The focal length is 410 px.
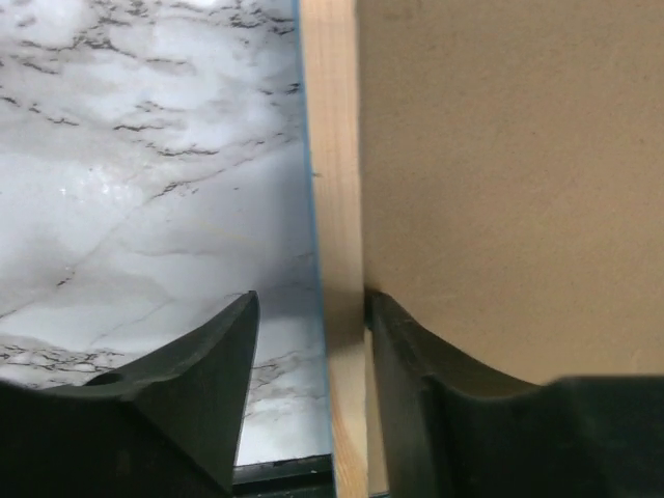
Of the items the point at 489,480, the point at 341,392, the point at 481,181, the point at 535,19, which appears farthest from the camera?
the point at 341,392

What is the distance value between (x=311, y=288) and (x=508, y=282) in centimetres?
7.7

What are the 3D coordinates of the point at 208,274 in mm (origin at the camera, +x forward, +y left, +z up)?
(148, 46, -7)

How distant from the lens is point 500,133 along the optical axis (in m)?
0.13

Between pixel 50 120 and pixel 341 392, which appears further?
pixel 341 392

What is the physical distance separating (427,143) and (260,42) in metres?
0.06

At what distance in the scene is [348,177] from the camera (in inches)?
4.68

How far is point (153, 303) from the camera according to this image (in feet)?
0.49

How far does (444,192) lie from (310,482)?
6.90 inches

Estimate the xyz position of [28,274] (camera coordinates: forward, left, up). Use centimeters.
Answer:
(13.7, 10.5, -0.7)

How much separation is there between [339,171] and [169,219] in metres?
0.06

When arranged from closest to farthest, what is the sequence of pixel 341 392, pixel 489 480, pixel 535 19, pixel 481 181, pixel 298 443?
pixel 489 480 < pixel 535 19 < pixel 481 181 < pixel 341 392 < pixel 298 443

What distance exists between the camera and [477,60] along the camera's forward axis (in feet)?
0.39

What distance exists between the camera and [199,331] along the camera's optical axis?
10.4 cm

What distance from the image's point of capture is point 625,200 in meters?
0.15

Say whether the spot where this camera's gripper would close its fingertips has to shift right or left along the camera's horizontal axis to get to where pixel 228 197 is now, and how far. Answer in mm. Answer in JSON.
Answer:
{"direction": "left", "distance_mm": 29}

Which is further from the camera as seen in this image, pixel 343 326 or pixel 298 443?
pixel 298 443

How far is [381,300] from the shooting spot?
0.13m

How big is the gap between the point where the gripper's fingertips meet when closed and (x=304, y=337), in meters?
0.03

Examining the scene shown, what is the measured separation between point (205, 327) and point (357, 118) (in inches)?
2.76

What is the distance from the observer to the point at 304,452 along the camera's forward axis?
0.20 metres

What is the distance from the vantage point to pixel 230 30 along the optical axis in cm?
11.3

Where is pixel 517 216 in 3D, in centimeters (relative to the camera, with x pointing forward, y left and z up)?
(14.4, -6.5, 1.3)

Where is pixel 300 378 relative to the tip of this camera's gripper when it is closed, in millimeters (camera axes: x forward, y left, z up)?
(30, 9, -36)

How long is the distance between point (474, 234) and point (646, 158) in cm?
6.5

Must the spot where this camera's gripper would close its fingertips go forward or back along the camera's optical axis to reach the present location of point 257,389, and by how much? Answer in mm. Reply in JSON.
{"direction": "forward", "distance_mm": 29}

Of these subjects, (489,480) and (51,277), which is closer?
(489,480)
